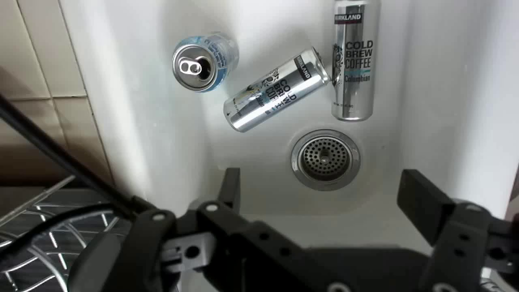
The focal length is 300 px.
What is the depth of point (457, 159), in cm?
27.0
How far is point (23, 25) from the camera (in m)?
0.29
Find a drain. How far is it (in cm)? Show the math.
Position in the image: (325, 159)
Edges: (291, 159), (359, 159)
Span in pixels = 359 - 291 = 68 px
Actual span ≈ 11.4 cm
Distance from the camera = focal length · actual span / span in pixels = 300 · 11.4 / 68 = 50.3 cm
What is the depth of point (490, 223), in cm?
11.0
